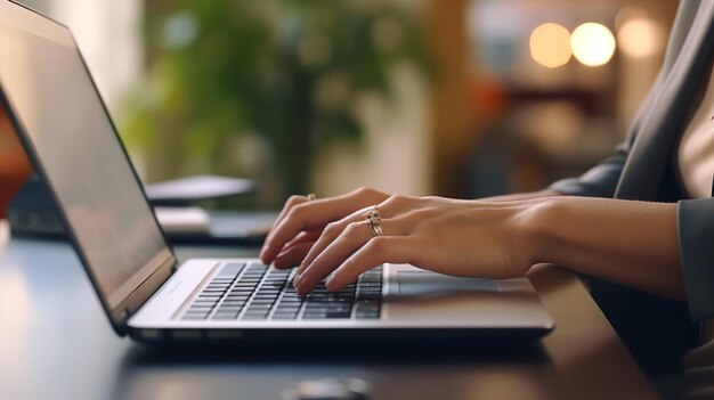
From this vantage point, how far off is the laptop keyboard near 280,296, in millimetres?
Approx. 898 millimetres
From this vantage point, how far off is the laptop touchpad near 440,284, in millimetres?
Approx. 917 millimetres
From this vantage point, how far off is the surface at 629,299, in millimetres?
Approx. 1051 millimetres
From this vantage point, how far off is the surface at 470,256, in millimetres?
Approx. 889 millimetres
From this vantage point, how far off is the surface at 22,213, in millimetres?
Approx. 1323 millimetres
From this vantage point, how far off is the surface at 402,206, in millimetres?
Approx. 942 millimetres
